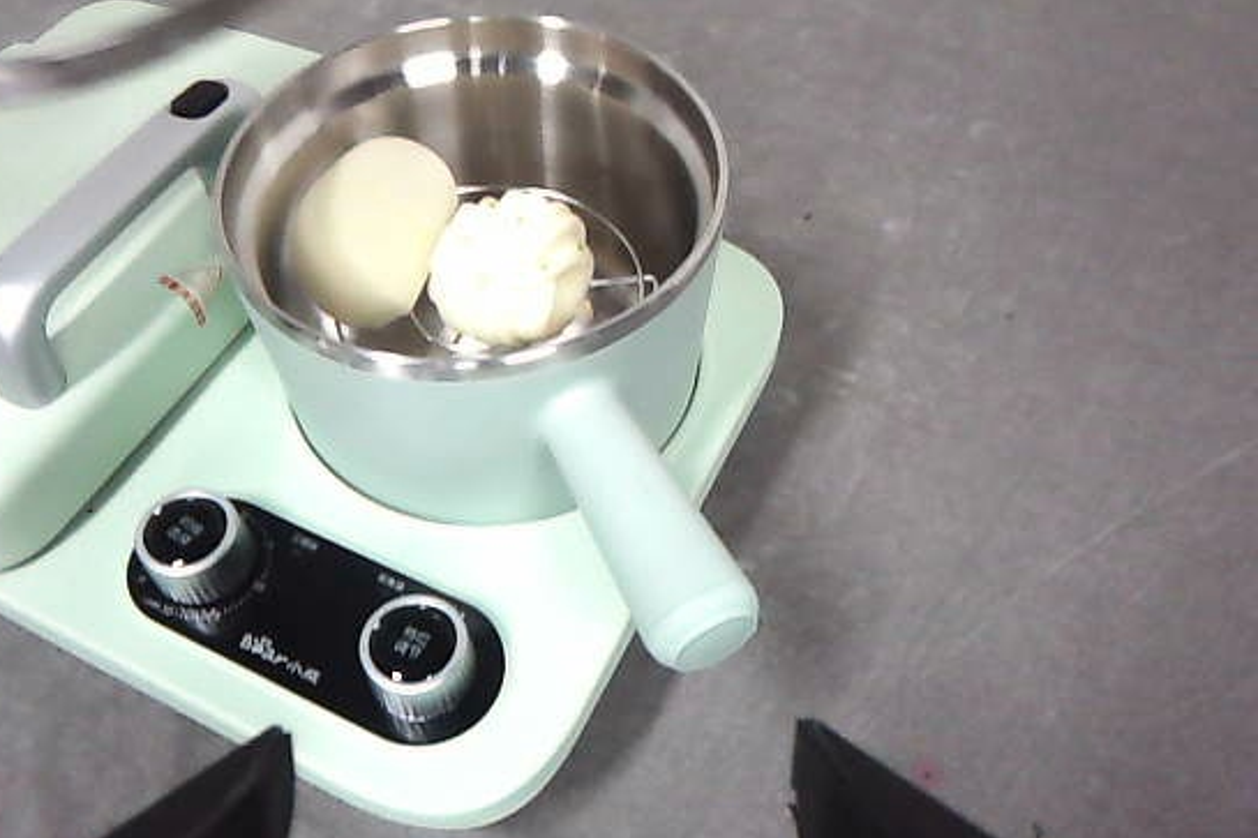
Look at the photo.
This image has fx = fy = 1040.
**Tell me how wide the smooth block at (370,229) is.
A. 0.039 meters
B. 0.064 meters**
B

**If I'm looking through this camera, how far away is the ridged swirled dome at (513,266)?
A. 0.163 meters
B. 0.332 meters
C. 0.080 meters**
B

**Work out how far the smooth block at (370,229) is from the steamer at (476,409).
A. 0.177 meters
B. 0.038 meters
C. 0.083 meters**
C

